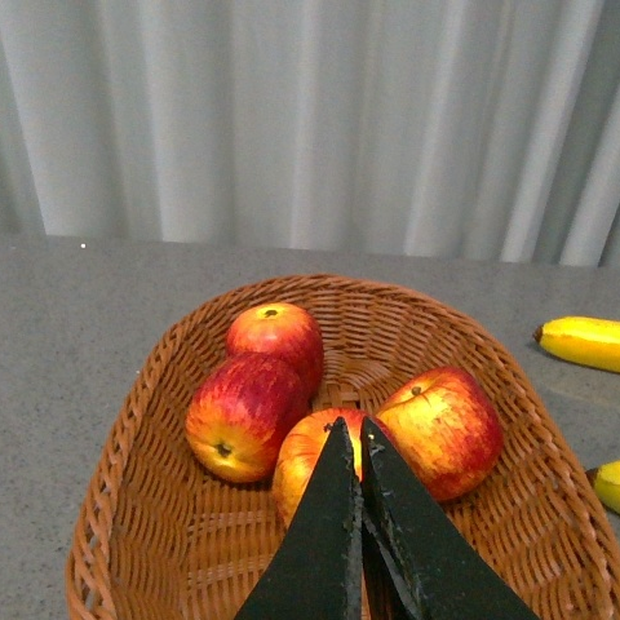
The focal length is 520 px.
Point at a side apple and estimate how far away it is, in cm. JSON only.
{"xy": [284, 330], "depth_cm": 33.6}
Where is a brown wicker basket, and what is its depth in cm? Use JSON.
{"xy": [175, 543], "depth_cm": 26.3}
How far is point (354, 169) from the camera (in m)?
0.604
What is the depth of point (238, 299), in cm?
39.4
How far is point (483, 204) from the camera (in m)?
0.619
